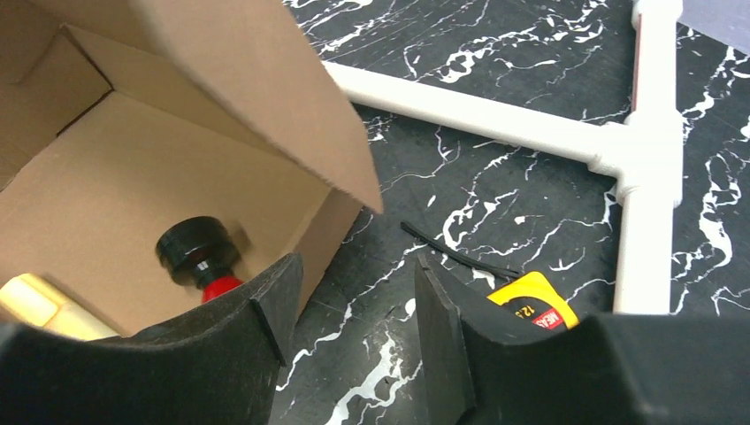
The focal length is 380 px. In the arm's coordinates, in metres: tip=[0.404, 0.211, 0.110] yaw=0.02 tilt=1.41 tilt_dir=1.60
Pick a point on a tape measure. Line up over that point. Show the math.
Tape measure: pixel (527, 296)
Spot straight below the gripper: (368, 325)
Offset right in the image: about 0.088 m
Offset up in the image: about 0.008 m
Image right, in the arm's axes = (cos(yaw), sin(yaw)) = (cos(0.02), sin(0.02)) = (1.000, 0.020)
Image up, in the arm's axes = (-sin(yaw), cos(yaw)) = (-0.020, 1.000)
Move = offset right * image right + offset up * image up = 0.088 * (1.000, 0.020) + 0.008 * (-0.020, 1.000) = (0.088, 0.010) m
Goal = tip + move = (0.404, 0.211) + (0.088, 0.010) = (0.492, 0.221) m
Length of the move = sqrt(0.088^2 + 0.010^2) = 0.089 m
Lined up to begin with (within 0.02 m)? 0.089 >= 0.02, so no
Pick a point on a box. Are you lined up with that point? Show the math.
Box: pixel (178, 115)
Spot straight below the gripper: (368, 325)
Offset right in the image: about -0.153 m
Offset up in the image: about 0.166 m
Image right, in the arm's axes = (cos(yaw), sin(yaw)) = (cos(0.02), sin(0.02)) = (1.000, 0.020)
Image up, in the arm's axes = (-sin(yaw), cos(yaw)) = (-0.020, 1.000)
Move = offset right * image right + offset up * image up = -0.153 * (1.000, 0.020) + 0.166 * (-0.020, 1.000) = (-0.156, 0.163) m
Goal = tip + move = (0.404, 0.211) + (-0.156, 0.163) = (0.248, 0.374) m
Length of the move = sqrt((-0.156)^2 + 0.163^2) = 0.226 m
Lined up (within 0.02 m)? 0.226 >= 0.02, so no
